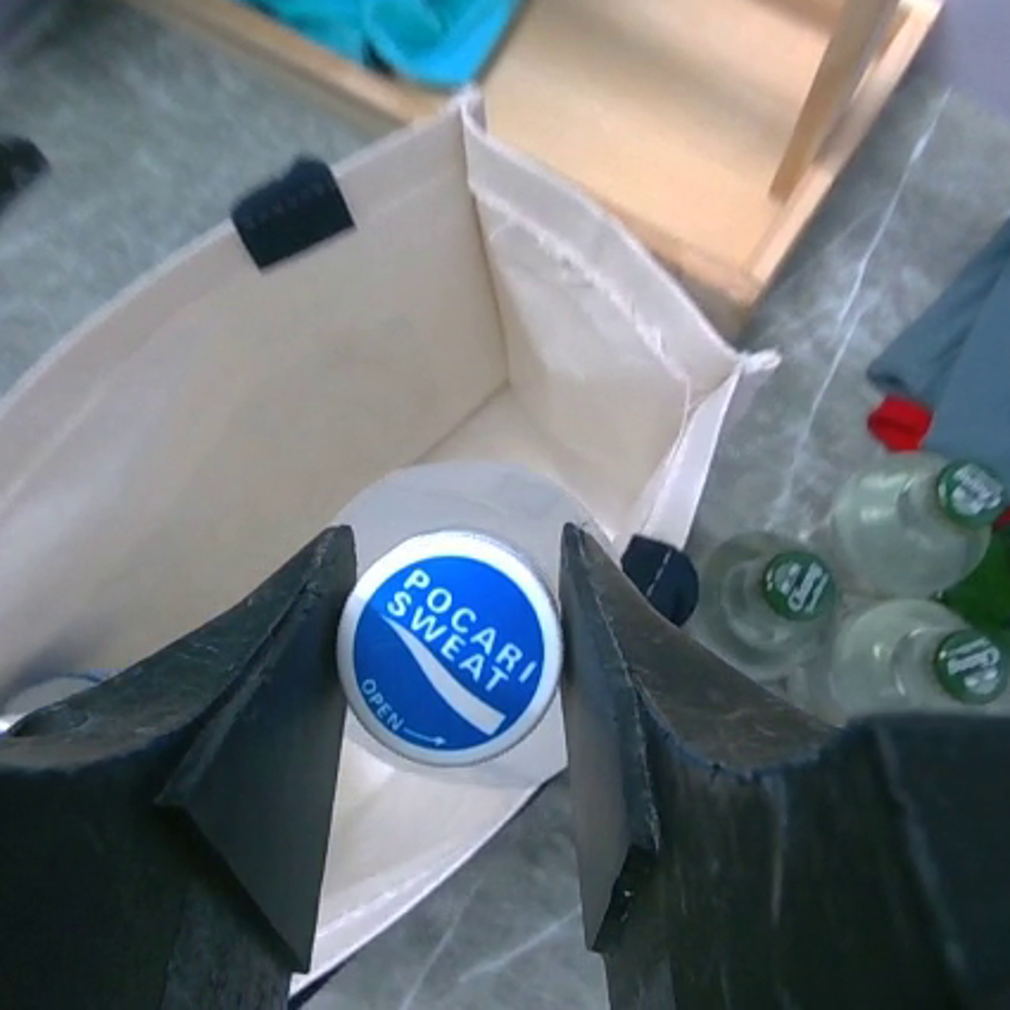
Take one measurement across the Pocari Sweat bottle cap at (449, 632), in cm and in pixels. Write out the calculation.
Actual size ≈ 3.0 cm
Edges: (449, 531), (449, 764)
Apparent size = 764 − 531 = 233 px
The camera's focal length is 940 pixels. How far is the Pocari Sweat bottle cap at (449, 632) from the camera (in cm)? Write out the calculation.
Distance = focal length × actual size ÷ apparent size = 940 × 3.0 ÷ 233 = 12.1 cm
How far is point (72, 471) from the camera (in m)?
0.326
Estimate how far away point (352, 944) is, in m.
0.265
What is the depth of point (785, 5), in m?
0.604
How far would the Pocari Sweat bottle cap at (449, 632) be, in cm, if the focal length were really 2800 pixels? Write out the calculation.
Distance = focal length × actual size ÷ apparent size = 2800 × 3.0 ÷ 233 = 36.1 cm
